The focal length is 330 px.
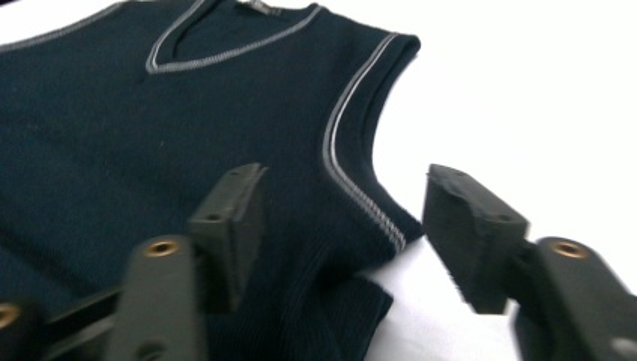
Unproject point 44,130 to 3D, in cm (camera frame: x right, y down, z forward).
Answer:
(-19.1, -3.5, 22.6)

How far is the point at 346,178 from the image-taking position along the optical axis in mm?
169

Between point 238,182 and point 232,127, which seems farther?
point 232,127

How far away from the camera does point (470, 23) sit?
0.314 m

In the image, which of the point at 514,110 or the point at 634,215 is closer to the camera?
the point at 634,215

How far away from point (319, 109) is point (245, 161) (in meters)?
0.065

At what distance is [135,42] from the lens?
32.3cm

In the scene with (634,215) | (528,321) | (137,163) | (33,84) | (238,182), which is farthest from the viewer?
(33,84)

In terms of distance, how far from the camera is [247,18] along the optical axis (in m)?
0.348

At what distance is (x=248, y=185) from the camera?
8.7cm

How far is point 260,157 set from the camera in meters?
0.191

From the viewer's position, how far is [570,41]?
274 millimetres

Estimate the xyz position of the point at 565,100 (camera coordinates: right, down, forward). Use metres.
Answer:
(0.168, -0.054, 0.220)

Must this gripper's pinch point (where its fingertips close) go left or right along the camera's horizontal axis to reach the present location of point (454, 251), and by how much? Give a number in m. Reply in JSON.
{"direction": "right", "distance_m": 0.026}

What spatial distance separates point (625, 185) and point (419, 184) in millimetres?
104

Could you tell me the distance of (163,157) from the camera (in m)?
0.194

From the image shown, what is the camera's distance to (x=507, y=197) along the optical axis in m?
0.167

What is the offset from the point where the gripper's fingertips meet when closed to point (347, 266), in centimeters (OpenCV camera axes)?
(0.4, 3.0, 2.5)

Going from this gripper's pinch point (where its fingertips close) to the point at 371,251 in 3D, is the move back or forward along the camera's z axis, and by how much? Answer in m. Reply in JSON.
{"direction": "forward", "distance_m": 0.030}

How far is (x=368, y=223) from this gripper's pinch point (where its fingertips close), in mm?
44

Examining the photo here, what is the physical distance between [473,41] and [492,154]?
0.151 m

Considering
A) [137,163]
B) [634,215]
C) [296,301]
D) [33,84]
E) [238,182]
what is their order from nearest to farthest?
[238,182] → [296,301] → [634,215] → [137,163] → [33,84]

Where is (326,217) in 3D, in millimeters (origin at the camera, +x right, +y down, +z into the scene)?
(4, 17, 153)

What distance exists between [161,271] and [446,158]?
0.167 meters

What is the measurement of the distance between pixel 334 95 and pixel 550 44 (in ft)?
0.647

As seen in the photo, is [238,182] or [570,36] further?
[570,36]

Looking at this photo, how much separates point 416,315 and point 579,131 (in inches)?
6.24
